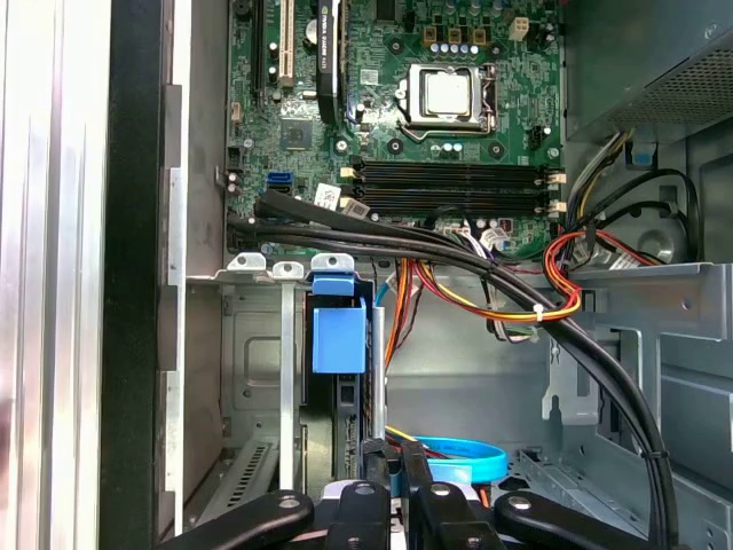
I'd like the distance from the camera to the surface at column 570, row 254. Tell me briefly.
Maybe 0.323 m.

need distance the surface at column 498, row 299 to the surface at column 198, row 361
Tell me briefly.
roughly 0.187 m

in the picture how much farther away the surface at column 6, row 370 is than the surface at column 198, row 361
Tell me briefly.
Approximately 0.052 m.

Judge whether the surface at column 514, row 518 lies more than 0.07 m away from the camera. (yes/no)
yes

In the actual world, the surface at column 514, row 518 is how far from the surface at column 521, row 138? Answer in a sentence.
That's roughly 0.298 m.

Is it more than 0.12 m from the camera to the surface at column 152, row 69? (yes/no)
yes

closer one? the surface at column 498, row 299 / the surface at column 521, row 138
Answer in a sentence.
The surface at column 498, row 299 is closer.

